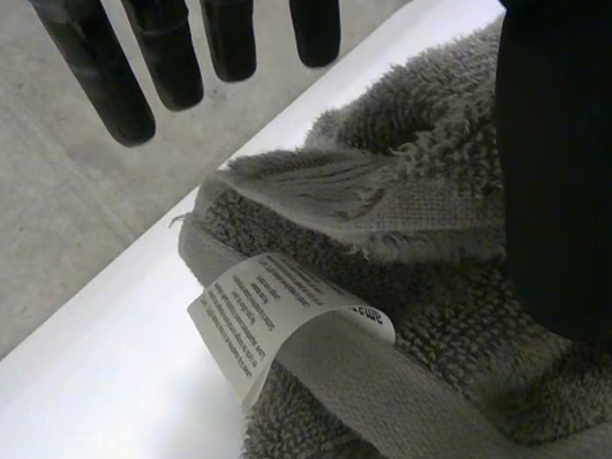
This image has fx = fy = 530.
From where the picture was taken, pixel [53, 93] is about 584 millimetres away.
Measured from the camera, the grey wall at [2, 256] is 545 millimetres away.
Of the pair pixel [161, 195] and pixel [24, 164], the one farther out is pixel [161, 195].
In the comparison between pixel [153, 454] and pixel [4, 322], the closer to the camera is pixel [153, 454].
distance from the grey wall at [2, 256] to pixel [161, 195] is roughly 182 millimetres
Pixel [26, 401] sits 392 millimetres from the camera.
A straight line from pixel [24, 164] to pixel [59, 222] would be 69 millimetres long.
